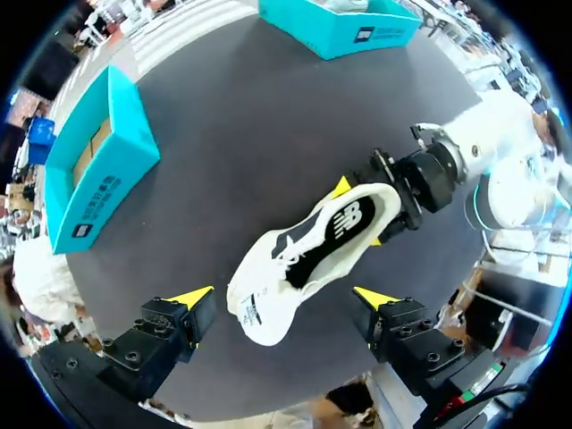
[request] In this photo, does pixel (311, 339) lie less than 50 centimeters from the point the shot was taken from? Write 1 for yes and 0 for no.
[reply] 1
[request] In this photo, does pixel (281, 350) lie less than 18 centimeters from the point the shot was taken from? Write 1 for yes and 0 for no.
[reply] 0
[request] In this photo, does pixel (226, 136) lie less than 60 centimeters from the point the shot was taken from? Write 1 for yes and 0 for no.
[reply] 1
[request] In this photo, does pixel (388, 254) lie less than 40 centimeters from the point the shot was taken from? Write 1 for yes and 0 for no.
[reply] 1
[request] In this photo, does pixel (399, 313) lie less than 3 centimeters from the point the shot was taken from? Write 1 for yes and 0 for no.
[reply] 0
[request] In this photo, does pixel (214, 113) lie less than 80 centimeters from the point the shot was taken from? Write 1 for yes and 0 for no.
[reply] 1
